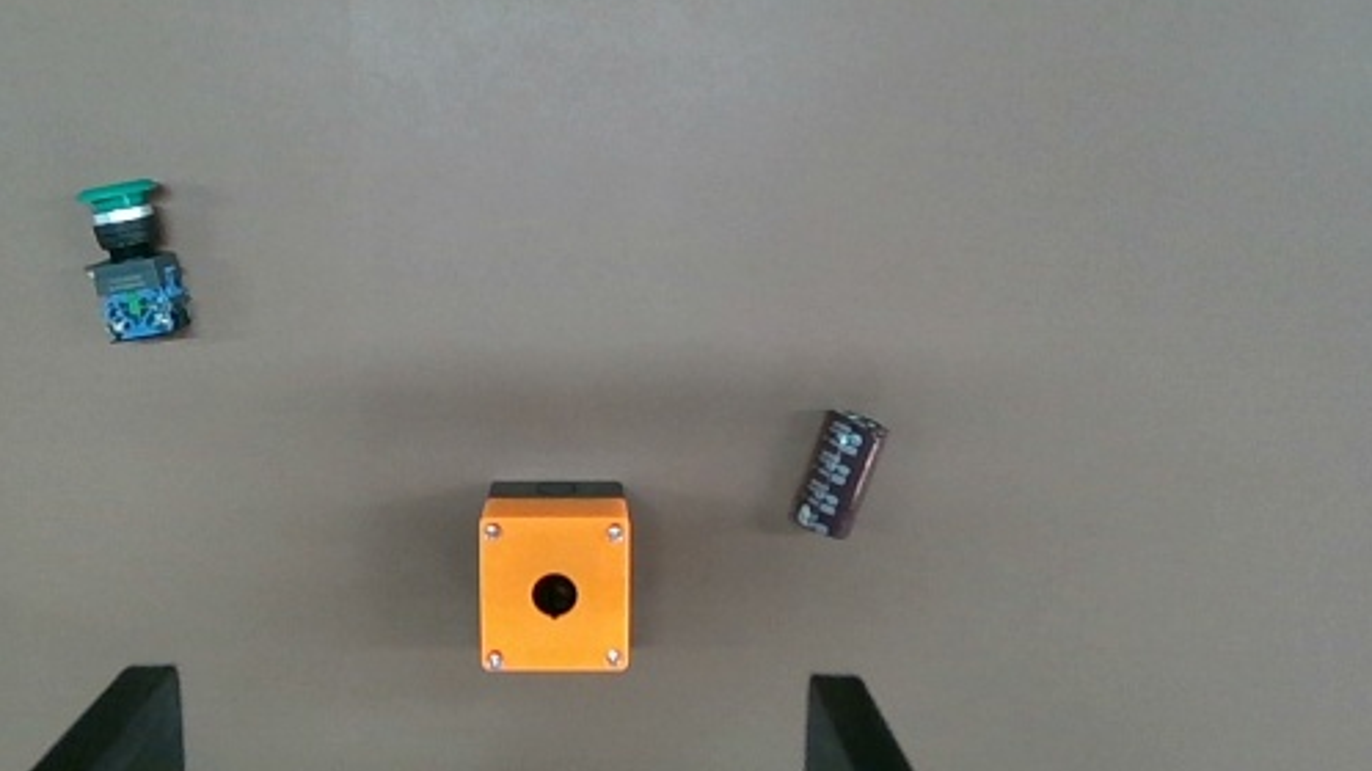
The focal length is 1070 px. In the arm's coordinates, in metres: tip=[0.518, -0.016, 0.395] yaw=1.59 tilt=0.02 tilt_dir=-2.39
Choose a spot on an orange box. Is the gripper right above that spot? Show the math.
Orange box: at (552, 535)
Spot straight below the gripper: (556, 349)
Offset right in the picture: about -0.002 m
Offset up in the picture: about -0.083 m
Picture right, in the arm's axes = (cos(yaw), sin(yaw)) = (cos(1.59), sin(1.59)) = (-0.019, 1.000)
Picture up, in the arm's axes = (-sin(yaw), cos(yaw)) = (-1.000, -0.019)
Move = offset right * picture right + offset up * picture up = -0.002 * (-0.019, 1.000) + (-0.083) * (-1.000, -0.019) = (0.083, 0.000) m
Goal = tip + move = (0.518, -0.016) + (0.083, 0.000) = (0.601, -0.016) m
Distance to move = sqrt(0.083^2 + 0.000^2) = 0.083 m
Lined up (within 0.02 m)? 0.083 >= 0.02, so no
